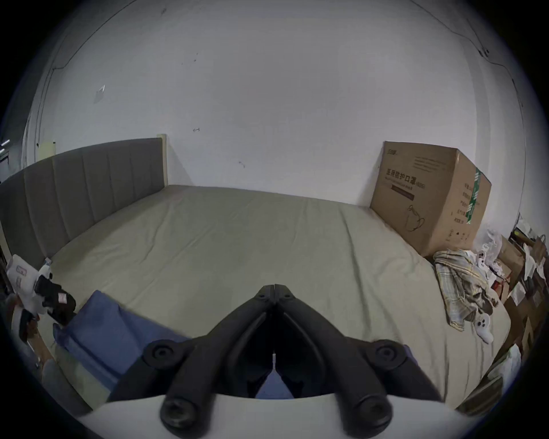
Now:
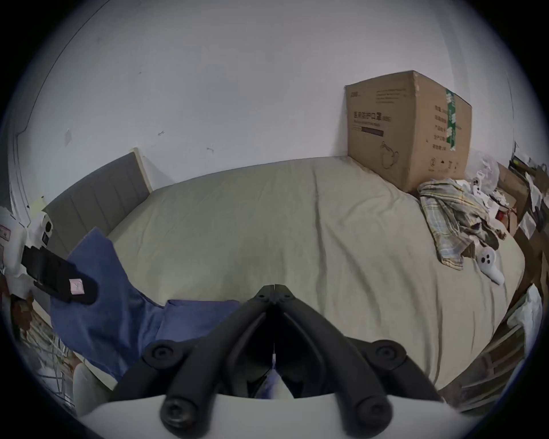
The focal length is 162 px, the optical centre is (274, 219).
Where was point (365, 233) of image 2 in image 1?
[396, 293]
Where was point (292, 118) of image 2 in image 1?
[330, 159]
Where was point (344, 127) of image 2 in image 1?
[374, 180]
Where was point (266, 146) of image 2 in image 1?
[298, 179]
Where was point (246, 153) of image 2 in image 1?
[277, 179]
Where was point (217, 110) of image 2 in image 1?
[261, 126]
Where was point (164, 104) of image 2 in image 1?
[210, 100]
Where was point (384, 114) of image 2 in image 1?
[419, 180]
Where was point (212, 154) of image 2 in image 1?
[243, 169]
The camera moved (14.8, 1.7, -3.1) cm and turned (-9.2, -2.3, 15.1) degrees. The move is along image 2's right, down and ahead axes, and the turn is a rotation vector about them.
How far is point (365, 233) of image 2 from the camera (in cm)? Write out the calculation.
Match in image 1: (396, 293)
Lens distortion: too large to triangulate
Depth by eye ≈ 36.8 cm
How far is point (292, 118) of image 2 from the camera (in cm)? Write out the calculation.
Match in image 1: (330, 159)
Lens distortion: too large to triangulate
Depth by eye ≈ 87.7 cm
